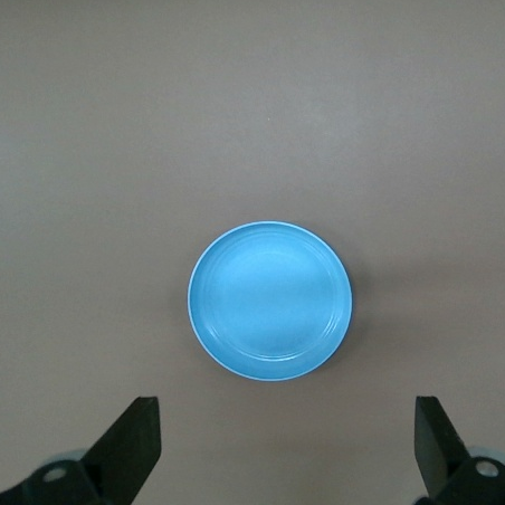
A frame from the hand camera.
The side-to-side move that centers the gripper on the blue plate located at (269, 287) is 1.9 in left.
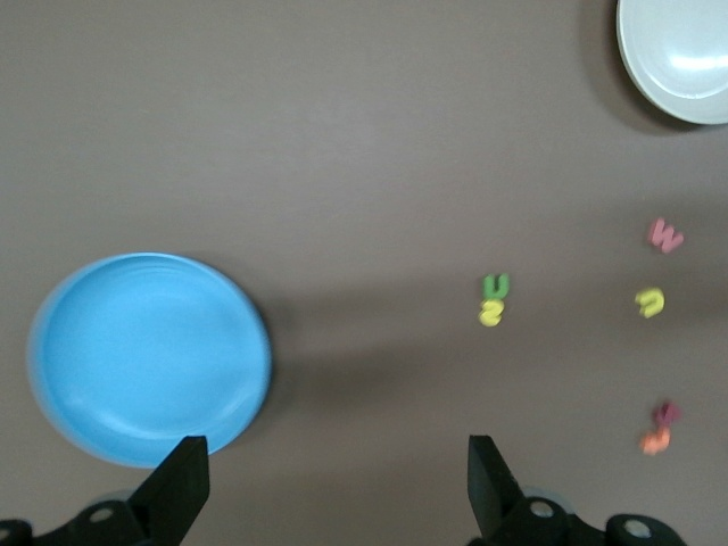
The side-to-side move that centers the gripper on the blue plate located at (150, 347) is 7.5 in left.
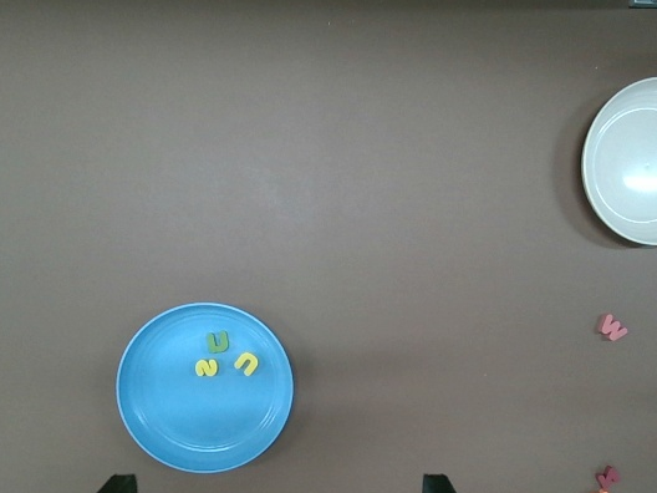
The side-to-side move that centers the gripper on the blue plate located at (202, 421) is 4.7 in left.
